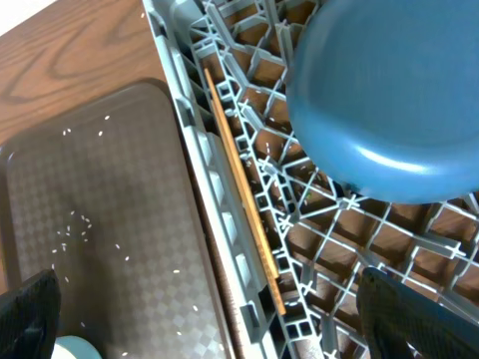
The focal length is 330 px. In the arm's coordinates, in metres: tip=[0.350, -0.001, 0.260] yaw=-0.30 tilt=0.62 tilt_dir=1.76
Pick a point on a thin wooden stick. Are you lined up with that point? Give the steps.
Thin wooden stick: at (268, 264)
Spot straight below the gripper: (290, 236)
Gap right in the picture ~ -0.019 m
Gap up in the picture ~ -0.027 m
Picture right, in the arm's axes = (cos(yaw), sin(yaw)) = (cos(-0.30), sin(-0.30)) = (0.955, -0.296)
Picture up, in the arm's axes = (-sin(yaw), cos(yaw)) = (0.296, 0.955)
Move = gap right * picture right + gap up * picture up = -0.019 * (0.955, -0.296) + (-0.027) * (0.296, 0.955) = (-0.026, -0.020) m
Goal = tip + move = (0.350, -0.001) + (-0.026, -0.020) = (0.324, -0.021) m
Length of the move = sqrt((-0.026)**2 + (-0.020)**2) = 0.033 m
Lined up (within 0.02 m)? 0.033 >= 0.02, so no
